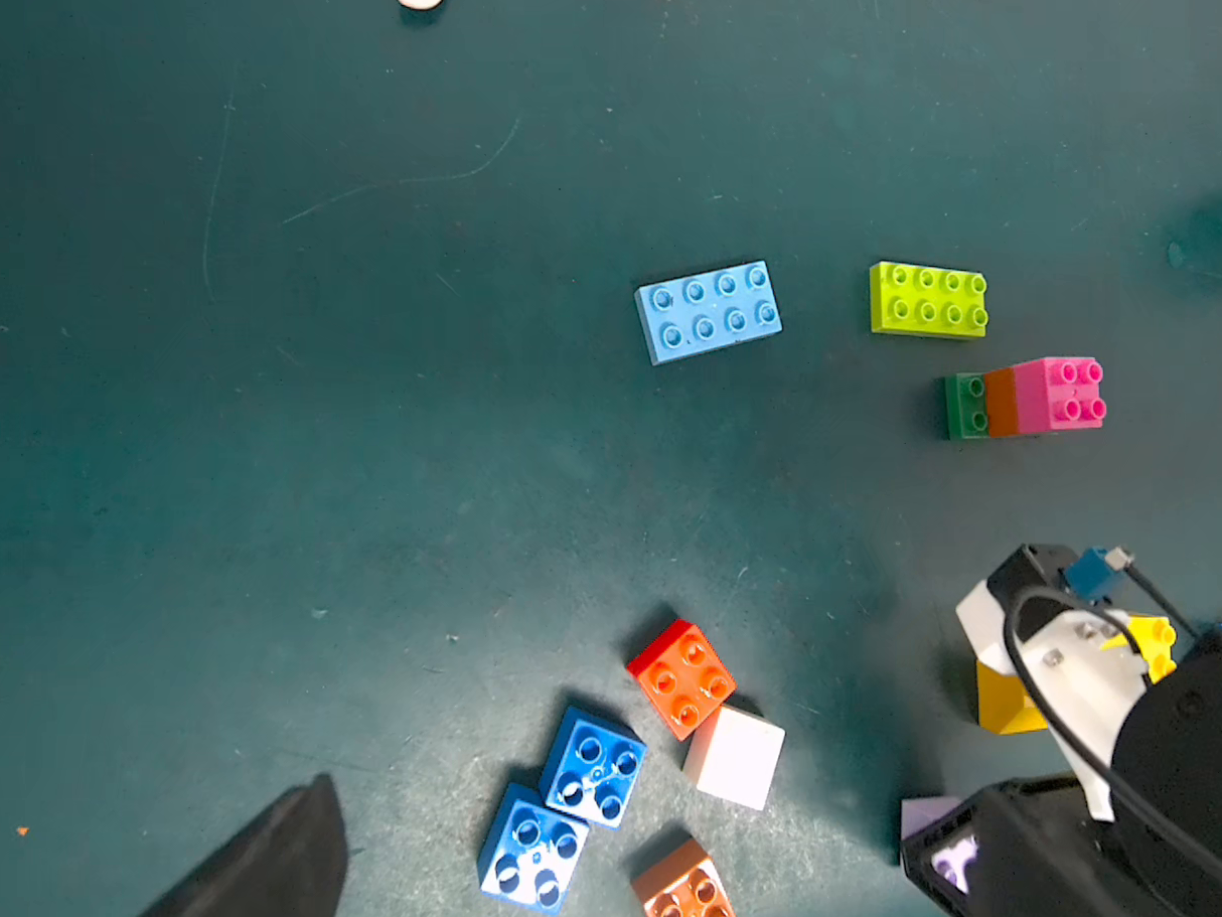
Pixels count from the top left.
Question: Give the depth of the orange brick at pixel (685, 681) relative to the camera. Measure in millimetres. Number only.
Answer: 274

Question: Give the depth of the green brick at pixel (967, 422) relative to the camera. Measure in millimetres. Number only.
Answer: 334

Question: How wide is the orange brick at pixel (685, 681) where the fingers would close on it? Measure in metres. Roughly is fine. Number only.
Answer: 0.03

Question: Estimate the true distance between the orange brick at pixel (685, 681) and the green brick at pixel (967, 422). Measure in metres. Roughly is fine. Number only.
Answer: 0.18

